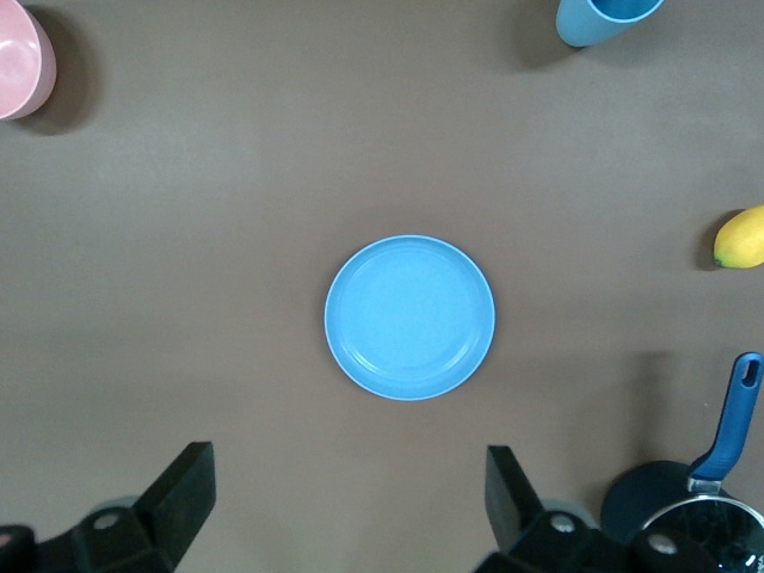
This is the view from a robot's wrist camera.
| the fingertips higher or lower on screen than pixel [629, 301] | lower |
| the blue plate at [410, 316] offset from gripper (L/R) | 4.5 centimeters right |
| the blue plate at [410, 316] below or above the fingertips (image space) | above |
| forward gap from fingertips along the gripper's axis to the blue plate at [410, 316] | 39.2 centimeters |
